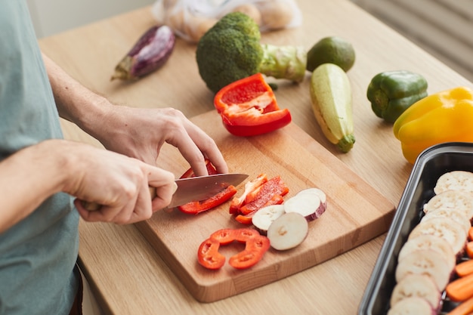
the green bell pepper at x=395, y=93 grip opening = 0.07 m
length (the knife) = 0.22 m
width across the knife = 0.03 m
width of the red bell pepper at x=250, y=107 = 0.10 m
